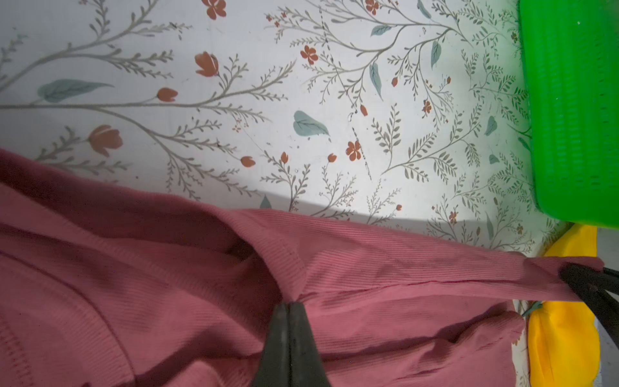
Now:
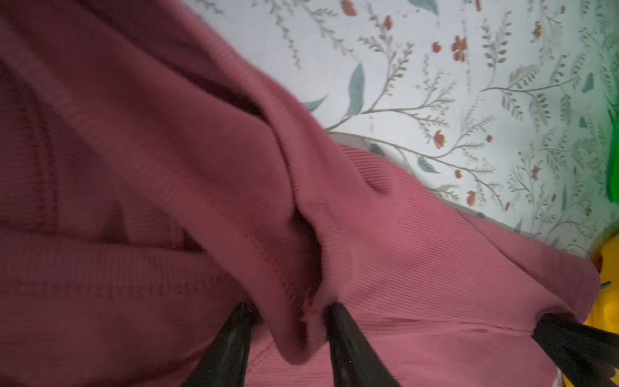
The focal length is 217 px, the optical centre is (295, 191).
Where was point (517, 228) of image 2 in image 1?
hidden
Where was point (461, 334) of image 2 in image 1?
[404, 380]
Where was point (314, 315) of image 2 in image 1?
moved
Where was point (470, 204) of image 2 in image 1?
hidden
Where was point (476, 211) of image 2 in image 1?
hidden
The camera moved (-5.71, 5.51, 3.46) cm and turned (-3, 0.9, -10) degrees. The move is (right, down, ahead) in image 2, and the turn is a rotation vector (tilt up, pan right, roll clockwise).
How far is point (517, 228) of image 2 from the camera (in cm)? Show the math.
Same point in image 1: hidden, so can't triangulate
Depth by eye: about 18.0 cm
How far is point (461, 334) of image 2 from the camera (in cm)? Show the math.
Same point in image 1: (404, 380)
Lens distortion: small, but non-square pixels can throw off triangulation
Depth by eye: about 15.5 cm
